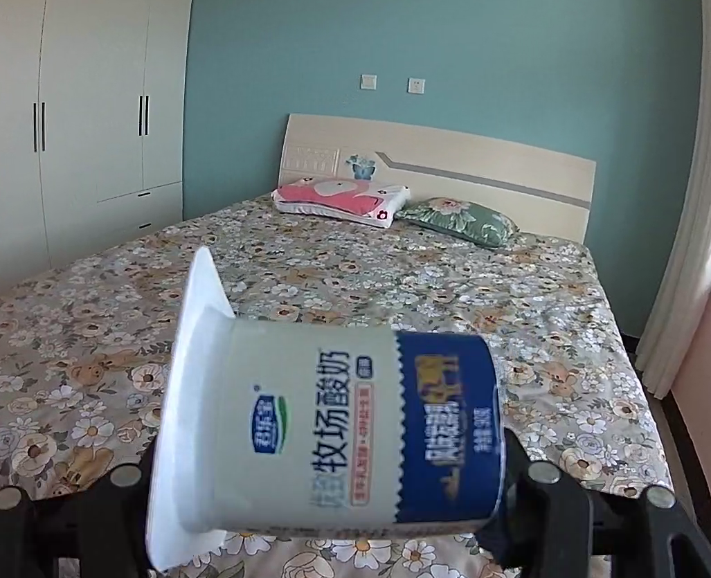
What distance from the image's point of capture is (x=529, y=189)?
2.046m

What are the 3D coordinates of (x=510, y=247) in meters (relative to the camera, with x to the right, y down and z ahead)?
(0.717, -0.191, 1.870)

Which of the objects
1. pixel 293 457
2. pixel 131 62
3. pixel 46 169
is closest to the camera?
pixel 293 457

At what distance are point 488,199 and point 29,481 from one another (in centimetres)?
218.8

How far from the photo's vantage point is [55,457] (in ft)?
1.702

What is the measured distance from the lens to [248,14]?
229.3cm

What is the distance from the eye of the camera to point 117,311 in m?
0.998

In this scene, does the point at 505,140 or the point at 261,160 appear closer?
the point at 505,140

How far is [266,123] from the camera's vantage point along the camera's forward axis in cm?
251.7

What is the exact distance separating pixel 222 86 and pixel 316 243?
1625 mm

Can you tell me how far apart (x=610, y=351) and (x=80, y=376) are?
52.36 inches

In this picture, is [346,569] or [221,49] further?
[221,49]

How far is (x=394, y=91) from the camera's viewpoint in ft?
7.176

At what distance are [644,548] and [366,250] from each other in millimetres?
1630

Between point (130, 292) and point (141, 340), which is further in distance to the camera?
point (130, 292)

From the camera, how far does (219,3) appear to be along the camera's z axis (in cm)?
232.3

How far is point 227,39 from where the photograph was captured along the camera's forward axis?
2400mm

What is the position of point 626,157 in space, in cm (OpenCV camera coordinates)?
(143.6, -68.7, 183.6)

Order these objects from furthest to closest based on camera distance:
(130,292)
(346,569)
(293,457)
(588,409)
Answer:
1. (130,292)
2. (588,409)
3. (346,569)
4. (293,457)

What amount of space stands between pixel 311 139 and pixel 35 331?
75.29 inches

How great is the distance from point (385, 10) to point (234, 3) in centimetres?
106.1

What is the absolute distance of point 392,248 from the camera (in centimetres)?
173.5

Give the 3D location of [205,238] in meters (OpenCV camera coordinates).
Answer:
(-0.611, -0.207, 1.653)
